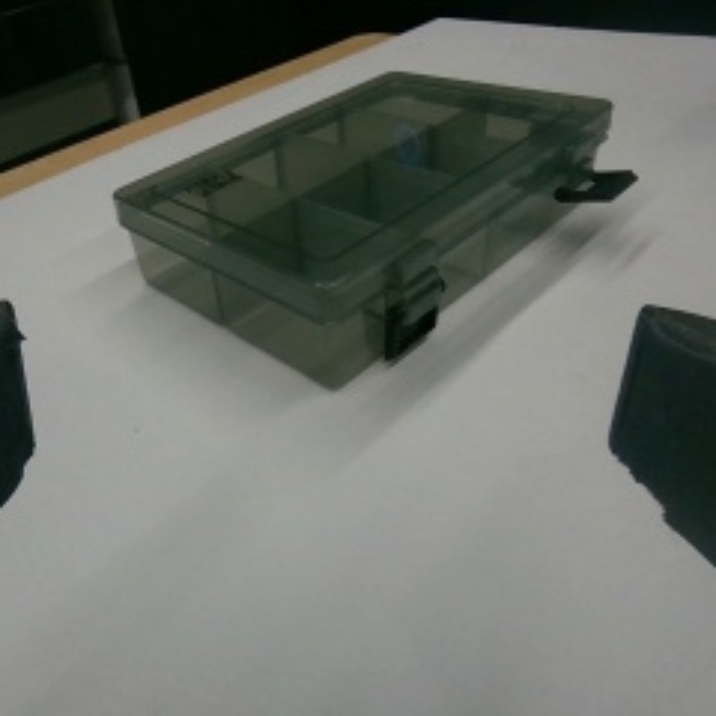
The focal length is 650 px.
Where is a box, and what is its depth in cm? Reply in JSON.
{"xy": [317, 231], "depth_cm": 25.2}
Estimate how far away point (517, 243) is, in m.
0.294
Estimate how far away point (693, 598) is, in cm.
16.3
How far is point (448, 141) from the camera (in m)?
0.319
